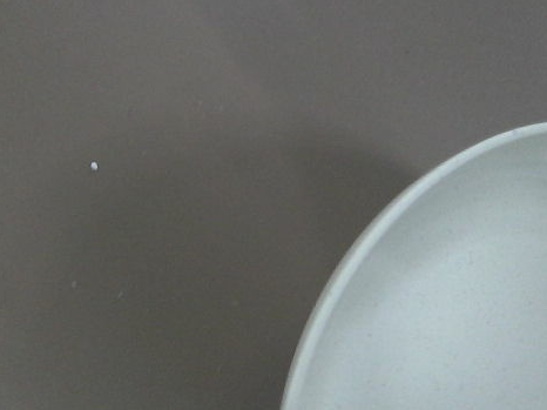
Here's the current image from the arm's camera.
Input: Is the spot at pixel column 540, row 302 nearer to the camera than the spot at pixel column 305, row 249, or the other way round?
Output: spot at pixel column 540, row 302
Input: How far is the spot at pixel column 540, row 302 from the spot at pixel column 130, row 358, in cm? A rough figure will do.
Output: 18
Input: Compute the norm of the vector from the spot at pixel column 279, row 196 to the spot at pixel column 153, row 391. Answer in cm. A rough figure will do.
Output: 11
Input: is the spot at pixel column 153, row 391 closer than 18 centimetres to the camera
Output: no
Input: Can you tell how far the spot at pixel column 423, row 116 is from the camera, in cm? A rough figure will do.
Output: 28
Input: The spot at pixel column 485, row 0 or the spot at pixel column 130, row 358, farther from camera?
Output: spot at pixel column 485, row 0
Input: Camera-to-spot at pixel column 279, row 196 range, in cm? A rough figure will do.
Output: 27
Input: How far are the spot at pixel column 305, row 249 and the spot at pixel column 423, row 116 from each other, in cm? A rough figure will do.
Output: 9
